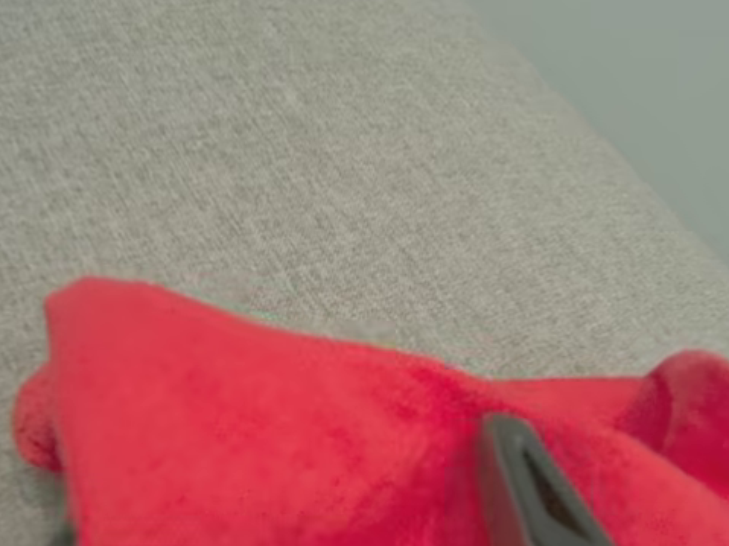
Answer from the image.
The image puts point [119, 25] at a depth of twenty-two centimetres.
The distance between the lens and point [229, 266] is seventeen centimetres.
Checking point [507, 367] against point [629, 199], the farther from the camera turns out to be point [629, 199].
Weighing point [489, 224] against point [8, 219] for camera distance, the nearer is point [8, 219].
The distance from the camera to point [125, 104] is nineteen centimetres.
Measured point to point, point [489, 224] and point [125, 104] are ten centimetres apart.
